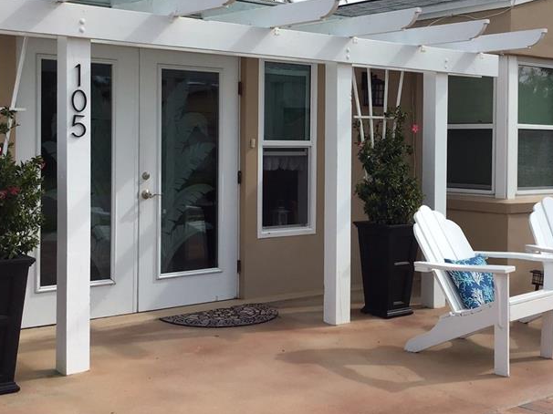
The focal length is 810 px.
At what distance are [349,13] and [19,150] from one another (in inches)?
196

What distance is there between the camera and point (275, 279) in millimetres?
7136

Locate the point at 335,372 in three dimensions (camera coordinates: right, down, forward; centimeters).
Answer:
(35, 99, 490)

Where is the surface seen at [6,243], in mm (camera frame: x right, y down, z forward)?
(-1419, 191, 4398)

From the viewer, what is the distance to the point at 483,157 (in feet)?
24.5

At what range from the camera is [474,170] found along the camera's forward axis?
24.9 ft

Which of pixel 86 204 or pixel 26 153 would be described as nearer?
pixel 86 204

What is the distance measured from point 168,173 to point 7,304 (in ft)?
7.62

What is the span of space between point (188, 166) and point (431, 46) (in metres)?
2.27

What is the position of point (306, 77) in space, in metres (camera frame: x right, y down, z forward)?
(0.27, -1.17, 7.25)

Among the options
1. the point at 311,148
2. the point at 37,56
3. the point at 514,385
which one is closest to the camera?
the point at 514,385

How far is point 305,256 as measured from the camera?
7.31 metres

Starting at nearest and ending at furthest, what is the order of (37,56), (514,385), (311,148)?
(514,385) → (37,56) → (311,148)

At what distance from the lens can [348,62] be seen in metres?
5.94

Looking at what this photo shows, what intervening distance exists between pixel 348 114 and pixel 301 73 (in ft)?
4.38

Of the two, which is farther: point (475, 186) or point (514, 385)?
point (475, 186)

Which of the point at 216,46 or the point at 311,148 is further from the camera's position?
the point at 311,148

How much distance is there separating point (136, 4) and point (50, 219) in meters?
1.79

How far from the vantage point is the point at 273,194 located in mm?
7113

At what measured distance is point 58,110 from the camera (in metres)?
4.70

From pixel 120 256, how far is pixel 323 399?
8.13 feet

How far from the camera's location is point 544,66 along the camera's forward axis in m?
7.44

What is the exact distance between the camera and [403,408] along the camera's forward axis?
13.9 feet
